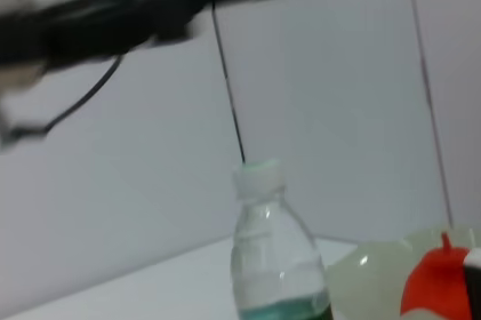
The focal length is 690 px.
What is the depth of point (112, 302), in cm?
82.0
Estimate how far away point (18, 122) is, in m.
0.859
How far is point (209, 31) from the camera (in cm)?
100.2
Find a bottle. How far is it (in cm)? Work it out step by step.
Location: (278, 273)
Edges: (236, 299), (324, 282)
Apparent size = sqrt((324 - 236)^2 + (299 - 282)^2) = 90 px
Actual size: about 5.6 cm
Distance from the camera = focal length * actual size / apparent size = 690 * 5.6 / 90 = 42.9 cm
